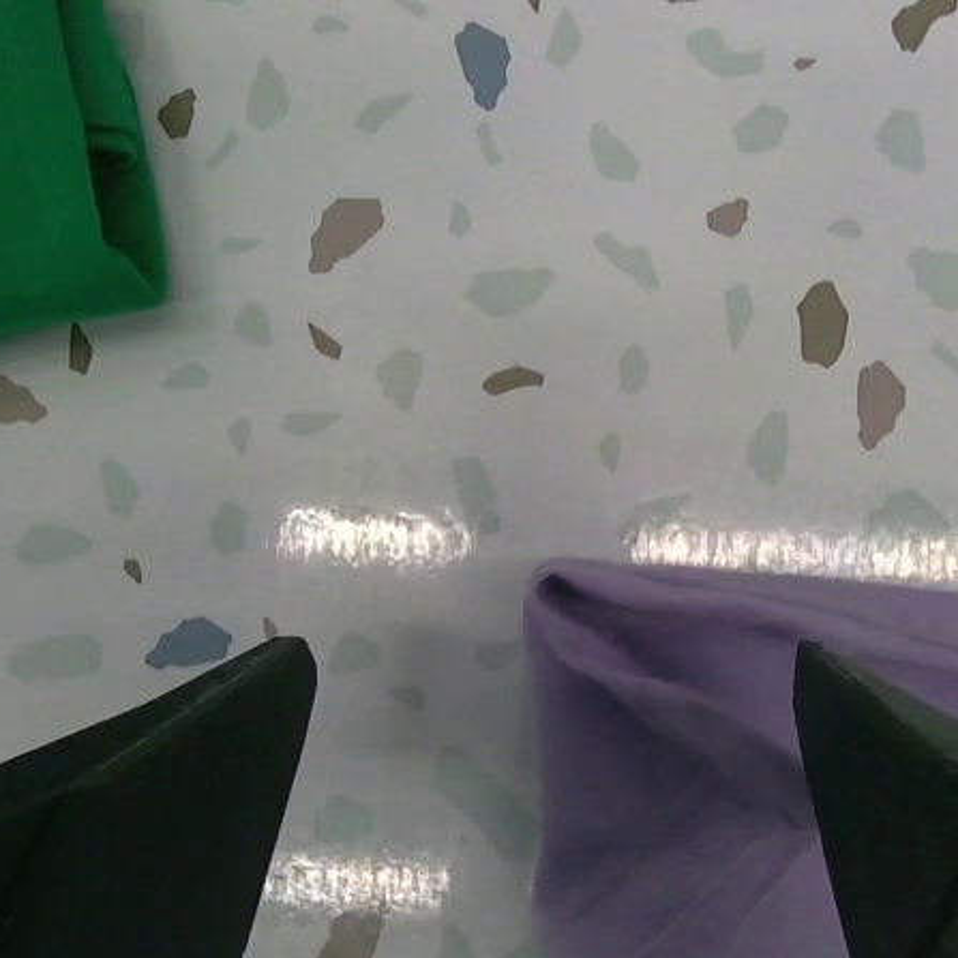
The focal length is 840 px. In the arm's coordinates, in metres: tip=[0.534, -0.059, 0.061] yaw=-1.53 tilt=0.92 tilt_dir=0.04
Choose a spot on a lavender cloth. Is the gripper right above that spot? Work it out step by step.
Lavender cloth: at (684, 909)
Where the gripper would land: (557, 643)
Offset right in the image ≈ 0.030 m
Offset up in the image ≈ -0.061 m
Image right, in the arm's axes = (cos(yaw), sin(yaw)) = (cos(-1.53), sin(-1.53)) = (0.041, -0.999)
Image up, in the arm's axes = (-sin(yaw), cos(yaw)) = (0.999, 0.041)
Move = offset right · image right + offset up · image up = 0.030 · (0.041, -0.999) + (-0.061) · (0.999, 0.041) = (-0.060, -0.032) m
New position = tip + move = (0.534, -0.059) + (-0.060, -0.032) = (0.474, -0.091) m
Length of the move = √((-0.060)² + (-0.032)²) = 0.068 m
Lined up (within 0.02 m)? 0.068 ≥ 0.02, so no
